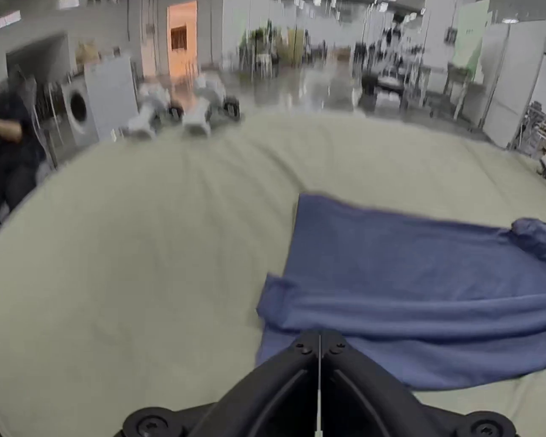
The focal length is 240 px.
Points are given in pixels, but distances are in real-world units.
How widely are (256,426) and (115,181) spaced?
605mm

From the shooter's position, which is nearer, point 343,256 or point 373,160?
point 343,256

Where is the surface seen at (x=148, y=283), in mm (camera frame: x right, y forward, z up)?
(-163, 283, -81)

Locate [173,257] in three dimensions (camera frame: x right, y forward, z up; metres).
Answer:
(-0.139, 0.315, -0.052)

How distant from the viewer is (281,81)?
4.328 metres

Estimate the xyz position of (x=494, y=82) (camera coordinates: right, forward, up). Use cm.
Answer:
(288.3, 194.9, 197.8)

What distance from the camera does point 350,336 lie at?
221 mm

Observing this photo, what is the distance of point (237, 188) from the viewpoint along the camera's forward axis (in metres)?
0.440

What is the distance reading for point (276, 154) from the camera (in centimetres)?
54.9

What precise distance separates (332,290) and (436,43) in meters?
6.192

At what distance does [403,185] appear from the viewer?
0.445m

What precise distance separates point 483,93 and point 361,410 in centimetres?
418.4

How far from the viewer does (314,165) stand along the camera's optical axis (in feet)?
1.657

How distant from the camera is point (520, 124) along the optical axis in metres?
1.479

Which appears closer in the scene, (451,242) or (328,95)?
(451,242)

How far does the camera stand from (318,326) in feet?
0.753

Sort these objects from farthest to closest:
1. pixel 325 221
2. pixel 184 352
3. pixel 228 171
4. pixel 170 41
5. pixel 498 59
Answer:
pixel 170 41, pixel 498 59, pixel 228 171, pixel 325 221, pixel 184 352

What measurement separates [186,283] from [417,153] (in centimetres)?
64.6

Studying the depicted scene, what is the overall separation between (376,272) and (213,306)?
20.3 centimetres

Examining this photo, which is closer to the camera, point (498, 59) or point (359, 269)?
point (359, 269)

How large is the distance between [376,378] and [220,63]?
24.176ft

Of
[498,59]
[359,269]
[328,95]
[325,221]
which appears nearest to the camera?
[359,269]

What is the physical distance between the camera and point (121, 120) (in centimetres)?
203.2
